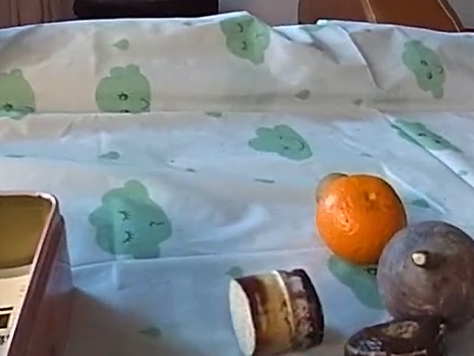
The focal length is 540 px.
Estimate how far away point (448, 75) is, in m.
0.457
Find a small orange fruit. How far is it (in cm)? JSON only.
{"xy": [360, 213], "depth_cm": 24.4}
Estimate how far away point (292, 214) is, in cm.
29.9
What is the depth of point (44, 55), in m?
0.424
